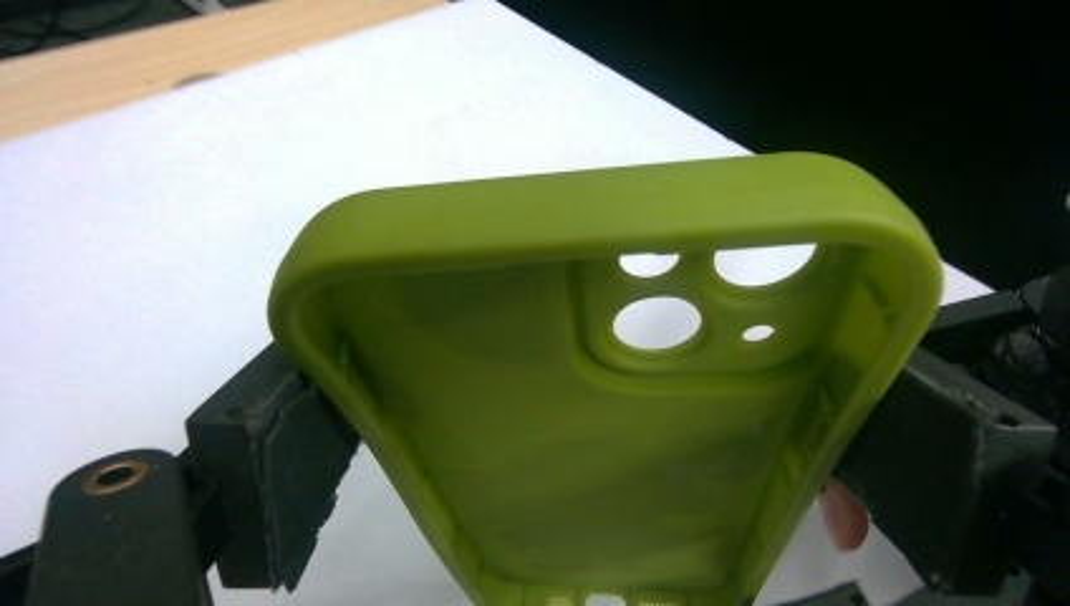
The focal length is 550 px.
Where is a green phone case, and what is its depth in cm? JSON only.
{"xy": [606, 380], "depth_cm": 8.1}
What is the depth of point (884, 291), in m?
0.064
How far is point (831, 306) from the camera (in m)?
0.073
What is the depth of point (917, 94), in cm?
65.4
